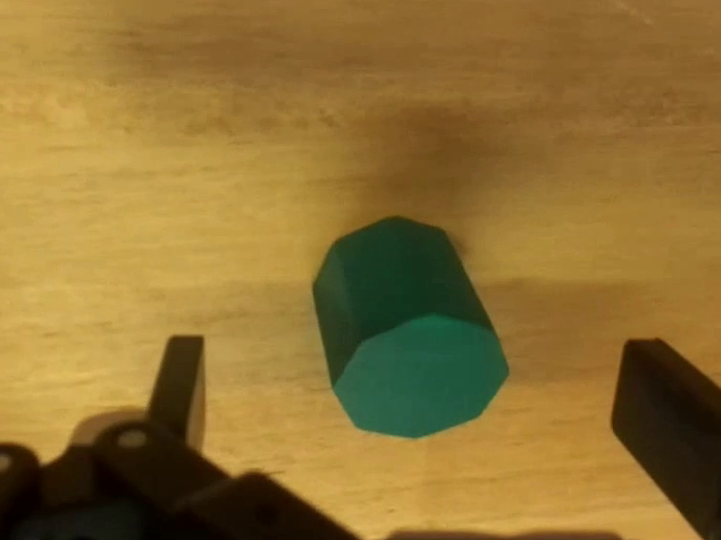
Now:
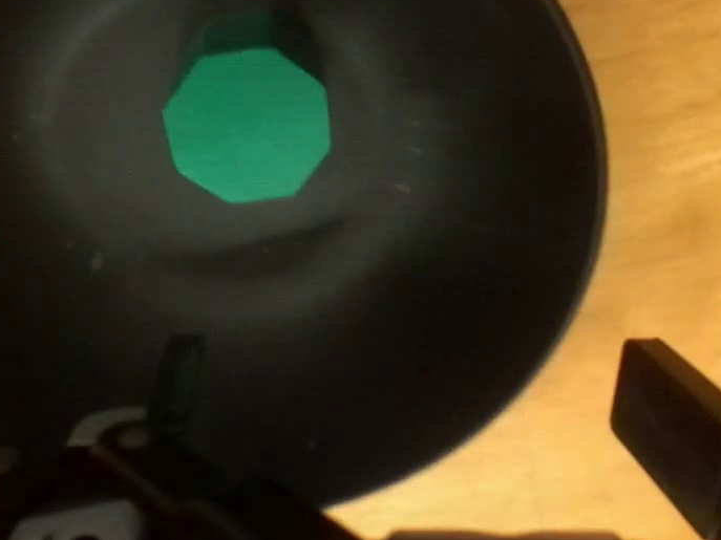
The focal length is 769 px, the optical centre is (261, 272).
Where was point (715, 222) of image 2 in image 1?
out of view
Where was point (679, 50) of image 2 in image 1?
hidden
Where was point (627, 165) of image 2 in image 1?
out of view
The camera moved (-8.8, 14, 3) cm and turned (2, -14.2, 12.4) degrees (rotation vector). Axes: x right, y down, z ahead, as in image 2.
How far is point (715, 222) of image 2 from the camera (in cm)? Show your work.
In image 1: out of view, so can't triangulate
Depth by eye ≈ 24.3 cm
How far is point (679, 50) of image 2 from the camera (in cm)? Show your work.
In image 1: hidden, so can't triangulate
Depth by eye ≈ 21.2 cm
